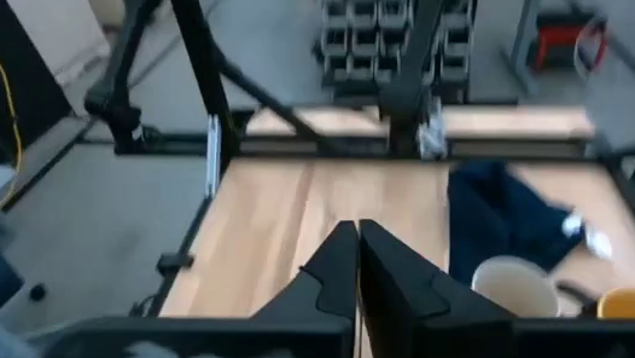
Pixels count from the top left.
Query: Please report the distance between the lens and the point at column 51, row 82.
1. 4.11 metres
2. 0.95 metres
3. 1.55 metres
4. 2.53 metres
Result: 4
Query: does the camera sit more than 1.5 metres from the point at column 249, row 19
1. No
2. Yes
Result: 2
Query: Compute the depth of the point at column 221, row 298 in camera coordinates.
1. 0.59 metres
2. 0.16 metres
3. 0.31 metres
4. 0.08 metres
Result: 1
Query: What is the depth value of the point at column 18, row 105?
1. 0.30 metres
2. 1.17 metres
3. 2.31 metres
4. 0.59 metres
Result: 3
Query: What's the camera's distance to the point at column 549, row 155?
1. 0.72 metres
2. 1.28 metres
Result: 1
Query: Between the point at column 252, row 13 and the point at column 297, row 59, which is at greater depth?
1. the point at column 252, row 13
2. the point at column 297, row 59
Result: 1
